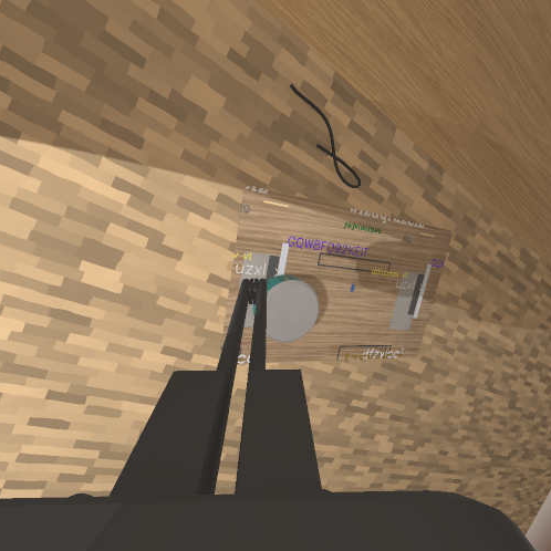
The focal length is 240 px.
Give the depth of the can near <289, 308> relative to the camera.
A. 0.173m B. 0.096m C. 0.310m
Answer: C.
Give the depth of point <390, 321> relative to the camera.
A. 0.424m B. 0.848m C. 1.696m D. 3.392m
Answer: A.
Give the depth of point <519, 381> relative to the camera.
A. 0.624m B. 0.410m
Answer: A.
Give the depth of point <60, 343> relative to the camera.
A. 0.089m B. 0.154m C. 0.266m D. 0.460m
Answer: C.
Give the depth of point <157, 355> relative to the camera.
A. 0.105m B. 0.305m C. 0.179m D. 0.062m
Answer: B.
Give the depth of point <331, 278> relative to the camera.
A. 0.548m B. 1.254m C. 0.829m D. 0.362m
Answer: D.
